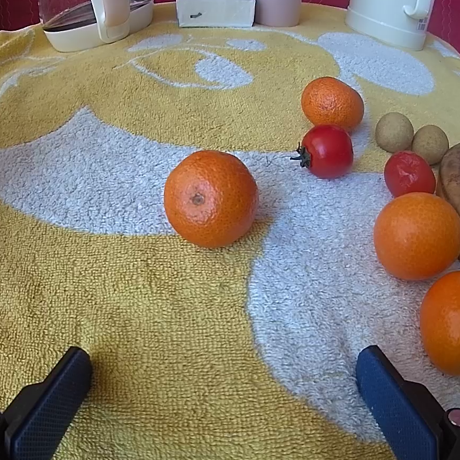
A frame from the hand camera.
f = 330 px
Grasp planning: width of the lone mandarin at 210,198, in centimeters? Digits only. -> 3.8
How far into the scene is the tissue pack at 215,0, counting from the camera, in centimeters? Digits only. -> 29.1
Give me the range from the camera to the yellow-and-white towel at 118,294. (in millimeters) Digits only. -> 128
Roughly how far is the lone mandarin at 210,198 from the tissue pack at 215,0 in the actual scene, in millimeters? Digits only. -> 327
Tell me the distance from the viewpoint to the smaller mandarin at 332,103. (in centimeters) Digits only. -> 16.6
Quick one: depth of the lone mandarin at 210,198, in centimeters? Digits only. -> 12.0
